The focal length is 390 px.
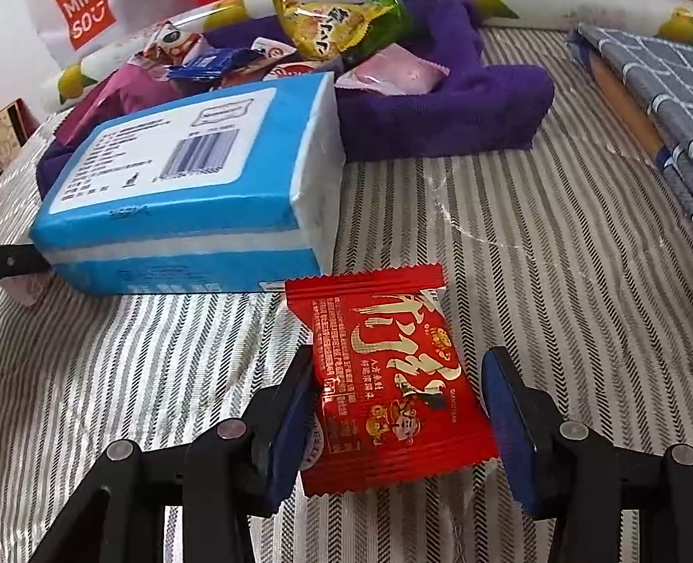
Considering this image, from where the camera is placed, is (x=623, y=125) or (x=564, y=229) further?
(x=623, y=125)

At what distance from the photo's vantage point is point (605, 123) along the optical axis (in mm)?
201

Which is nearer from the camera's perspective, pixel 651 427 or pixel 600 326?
pixel 651 427

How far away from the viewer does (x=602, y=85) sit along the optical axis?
0.701ft

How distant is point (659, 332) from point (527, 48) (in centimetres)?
28.4

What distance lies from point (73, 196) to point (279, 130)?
0.106 meters

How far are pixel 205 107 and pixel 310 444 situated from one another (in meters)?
0.150

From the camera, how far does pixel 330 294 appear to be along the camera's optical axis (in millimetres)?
121

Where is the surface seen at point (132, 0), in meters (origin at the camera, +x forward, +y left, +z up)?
(0.319, 0.271, 0.318)

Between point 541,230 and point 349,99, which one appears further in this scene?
point 349,99

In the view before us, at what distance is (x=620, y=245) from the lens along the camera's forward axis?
0.491ft

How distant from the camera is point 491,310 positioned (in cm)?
14.6

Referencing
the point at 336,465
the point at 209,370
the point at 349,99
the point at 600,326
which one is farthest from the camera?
the point at 349,99

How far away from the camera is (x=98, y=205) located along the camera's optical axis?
0.455 ft

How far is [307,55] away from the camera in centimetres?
25.3

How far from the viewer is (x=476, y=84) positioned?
0.173 meters

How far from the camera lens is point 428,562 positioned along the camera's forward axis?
0.099 m

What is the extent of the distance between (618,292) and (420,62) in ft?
0.640

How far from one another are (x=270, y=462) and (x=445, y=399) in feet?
0.165

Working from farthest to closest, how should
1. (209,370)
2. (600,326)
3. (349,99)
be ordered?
(349,99) > (209,370) > (600,326)

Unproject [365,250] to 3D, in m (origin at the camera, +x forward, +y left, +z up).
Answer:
(0.174, -0.008, 0.014)

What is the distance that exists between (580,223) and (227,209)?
0.156m

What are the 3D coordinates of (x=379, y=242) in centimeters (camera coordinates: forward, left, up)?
(17.6, -1.5, 1.8)
